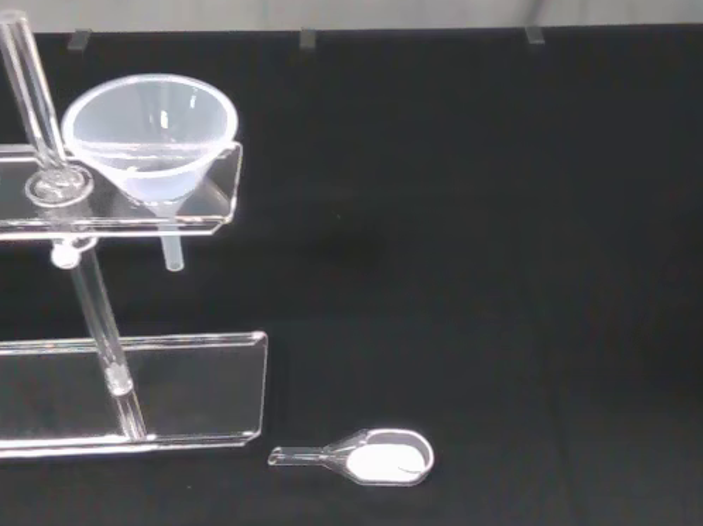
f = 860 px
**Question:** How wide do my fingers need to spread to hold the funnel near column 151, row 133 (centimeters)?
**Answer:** Something like 7.6cm.

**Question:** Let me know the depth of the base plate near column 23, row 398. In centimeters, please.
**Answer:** Its depth is about 60.4cm.

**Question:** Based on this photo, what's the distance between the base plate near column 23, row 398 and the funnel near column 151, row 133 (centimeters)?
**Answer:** I get 24.0cm.

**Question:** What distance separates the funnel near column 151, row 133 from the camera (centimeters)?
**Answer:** I'd estimate 48.5cm.

